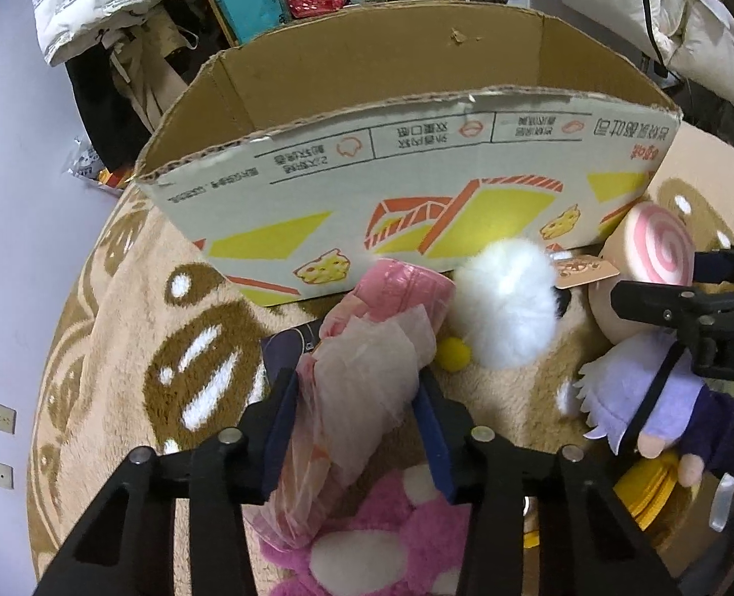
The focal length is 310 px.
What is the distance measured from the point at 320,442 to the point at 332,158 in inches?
3.77

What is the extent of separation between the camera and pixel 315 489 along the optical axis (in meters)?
0.098

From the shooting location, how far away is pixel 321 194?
0.105 metres

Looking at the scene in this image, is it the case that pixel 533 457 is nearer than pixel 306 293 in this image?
Yes

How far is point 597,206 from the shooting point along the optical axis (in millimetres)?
126

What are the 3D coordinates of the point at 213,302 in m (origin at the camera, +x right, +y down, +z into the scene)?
(-0.100, 0.003, 0.186)

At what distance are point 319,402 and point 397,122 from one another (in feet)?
0.309

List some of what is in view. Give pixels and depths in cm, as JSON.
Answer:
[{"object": "pink tissue pack", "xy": [360, 371], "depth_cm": 10.5}]

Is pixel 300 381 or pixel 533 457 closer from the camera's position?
pixel 533 457

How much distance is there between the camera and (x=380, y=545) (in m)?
0.091

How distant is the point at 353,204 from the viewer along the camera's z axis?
0.112 m

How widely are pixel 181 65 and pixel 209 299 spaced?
101.4 cm

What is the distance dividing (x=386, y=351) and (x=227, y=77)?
0.197 meters

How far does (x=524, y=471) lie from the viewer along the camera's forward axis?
6.6cm

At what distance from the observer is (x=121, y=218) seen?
0.987 ft

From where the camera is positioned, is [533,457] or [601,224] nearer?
[533,457]

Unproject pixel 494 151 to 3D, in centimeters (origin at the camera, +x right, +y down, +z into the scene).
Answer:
(4.5, -5.1, 9.3)

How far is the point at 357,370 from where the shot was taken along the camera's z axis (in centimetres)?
10.5
